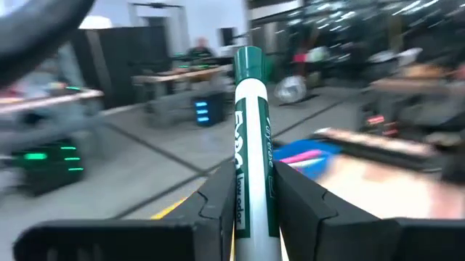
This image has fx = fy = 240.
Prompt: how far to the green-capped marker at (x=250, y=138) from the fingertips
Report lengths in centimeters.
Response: Approximately 1.8 centimeters.

